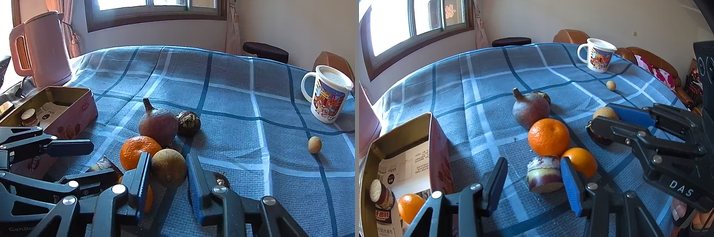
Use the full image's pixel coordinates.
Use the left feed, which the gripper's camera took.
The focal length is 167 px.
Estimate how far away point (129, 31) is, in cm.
123.6
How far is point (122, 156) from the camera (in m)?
0.167
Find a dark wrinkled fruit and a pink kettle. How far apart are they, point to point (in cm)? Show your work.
Dark wrinkled fruit: pixel (188, 119), depth: about 22.4 cm
Pink kettle: pixel (43, 49), depth: about 35.3 cm
Difference across the image: about 42.9 cm
Depth difference = 35.3 - 22.4 = 12.9 cm
Distance = sqrt(difference across the image^2 + depth difference^2) = sqrt(42.9^2 + 12.9^2) = 44.8 cm
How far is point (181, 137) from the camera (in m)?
0.228
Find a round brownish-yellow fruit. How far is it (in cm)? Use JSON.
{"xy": [169, 167], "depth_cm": 10.7}
